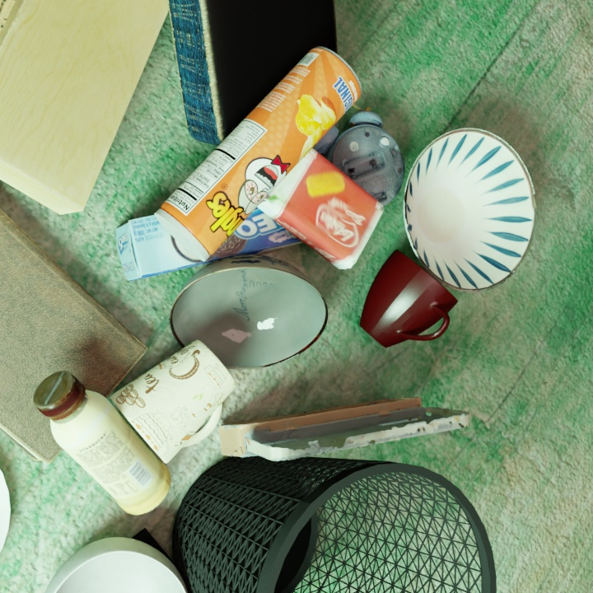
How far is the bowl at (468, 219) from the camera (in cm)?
84.7
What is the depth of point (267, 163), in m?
0.65
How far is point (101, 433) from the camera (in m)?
0.65
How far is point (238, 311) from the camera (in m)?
0.71
